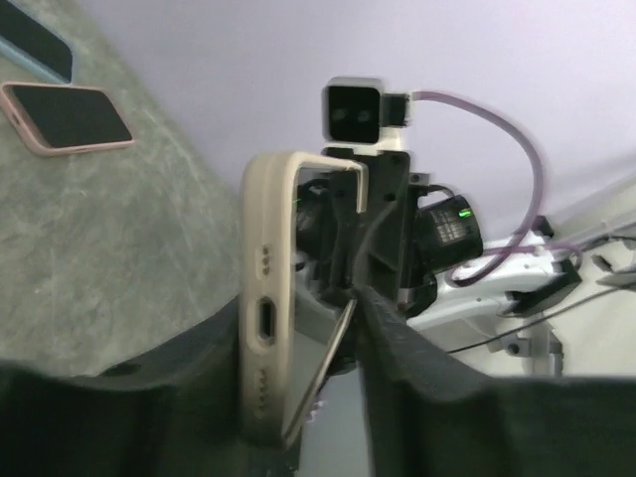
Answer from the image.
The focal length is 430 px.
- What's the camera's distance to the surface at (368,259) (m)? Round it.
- 0.22 m
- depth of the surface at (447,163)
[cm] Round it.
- 75 cm
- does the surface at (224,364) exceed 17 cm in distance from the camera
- nope
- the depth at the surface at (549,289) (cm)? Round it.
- 49 cm
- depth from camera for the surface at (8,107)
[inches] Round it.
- 16 in
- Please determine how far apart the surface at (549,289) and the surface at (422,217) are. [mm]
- 248 mm
